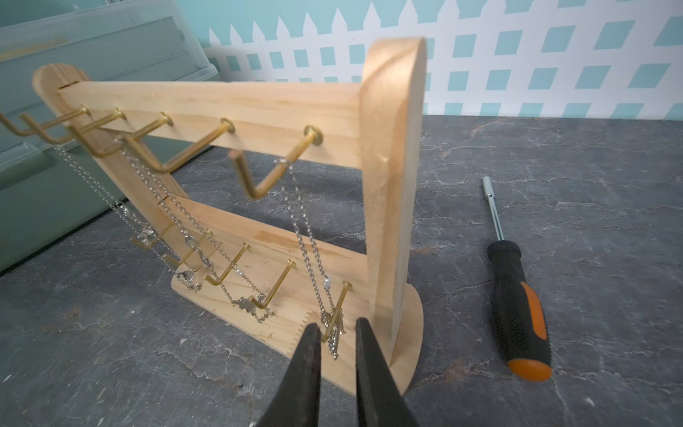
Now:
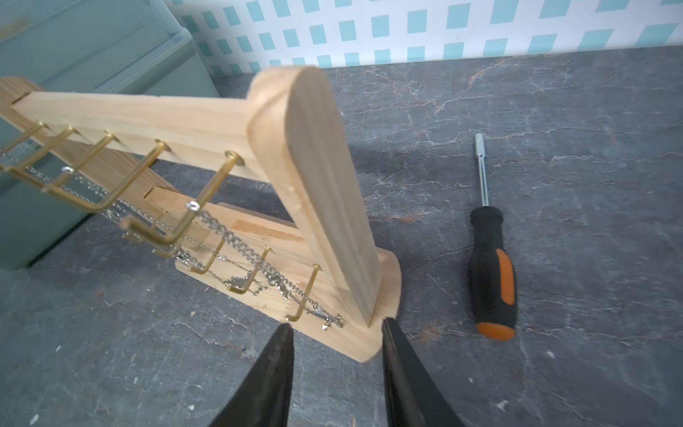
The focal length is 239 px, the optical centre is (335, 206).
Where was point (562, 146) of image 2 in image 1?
[564, 193]
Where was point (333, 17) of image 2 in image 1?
[348, 72]
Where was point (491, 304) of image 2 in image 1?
[524, 338]
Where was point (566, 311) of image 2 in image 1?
[598, 354]
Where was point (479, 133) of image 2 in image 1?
[486, 177]
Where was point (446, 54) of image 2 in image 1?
[446, 111]
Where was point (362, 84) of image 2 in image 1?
hidden
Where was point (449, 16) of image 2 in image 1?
[450, 80]
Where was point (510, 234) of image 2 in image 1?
[528, 271]
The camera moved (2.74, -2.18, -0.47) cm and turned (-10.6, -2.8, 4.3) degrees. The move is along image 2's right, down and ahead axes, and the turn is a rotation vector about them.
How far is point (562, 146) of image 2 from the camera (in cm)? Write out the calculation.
Match in image 1: (564, 193)
Lens distortion: small
With the camera's turn undone = (564, 193) rotated by (10.6, 2.8, -4.3) degrees = (593, 126)
Parallax in x = 593 − 562 = 31 px
Pixels from centre = 593 − 335 = 258 px
Depth = (focal length × move right − pixels from centre × move ahead) / parallax = (239 × 2.74 − 258 × (-0.47)) / 31 = (654.86 − (-121.26)) / 31 = 776.12 / 31 = 25.0 cm
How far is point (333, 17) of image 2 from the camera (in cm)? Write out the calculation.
Match in image 1: (348, 72)
Lens distortion: small, but non-square pixels can throw off triangulation
Depth by eye ≈ 42.8 cm
